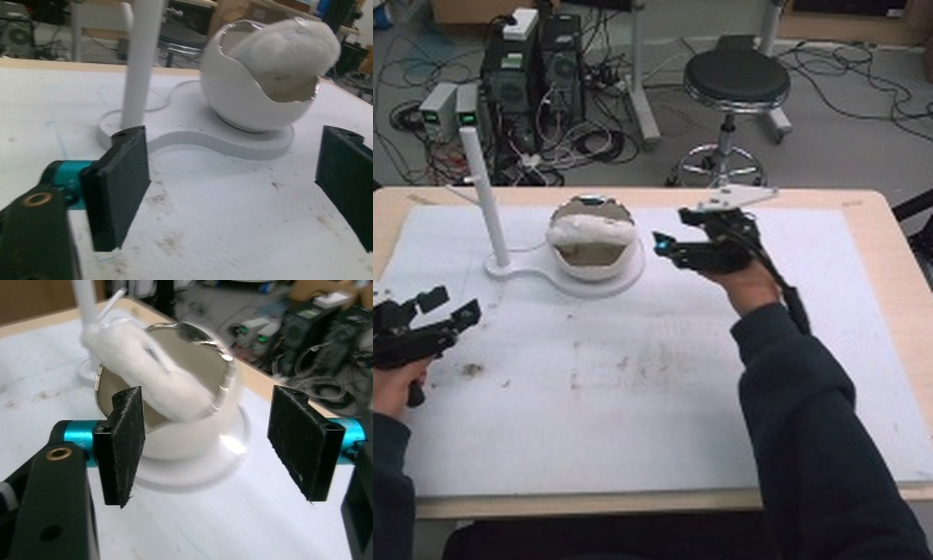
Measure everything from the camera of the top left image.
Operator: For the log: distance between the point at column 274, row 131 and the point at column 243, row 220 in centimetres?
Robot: 14.9 cm.
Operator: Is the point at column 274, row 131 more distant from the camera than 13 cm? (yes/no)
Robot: Yes.
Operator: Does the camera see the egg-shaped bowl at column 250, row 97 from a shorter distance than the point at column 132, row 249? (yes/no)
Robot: No.
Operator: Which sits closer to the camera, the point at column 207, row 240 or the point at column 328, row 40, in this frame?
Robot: The point at column 207, row 240.
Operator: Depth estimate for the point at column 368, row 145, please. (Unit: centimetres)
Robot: 38.8 cm.
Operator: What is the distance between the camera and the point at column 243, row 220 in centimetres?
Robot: 20.0 cm.
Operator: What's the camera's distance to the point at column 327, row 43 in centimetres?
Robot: 22.5 cm.
